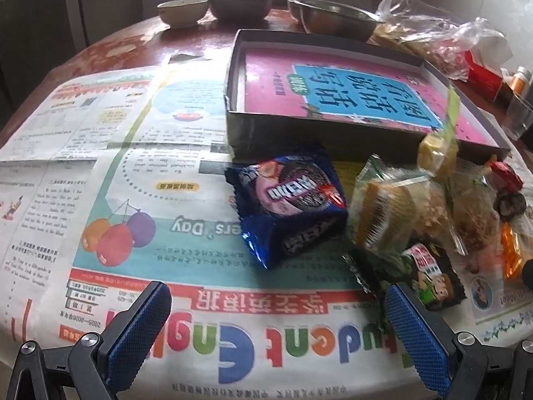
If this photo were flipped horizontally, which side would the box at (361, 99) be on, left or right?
left
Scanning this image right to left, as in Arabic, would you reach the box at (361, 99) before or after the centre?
before
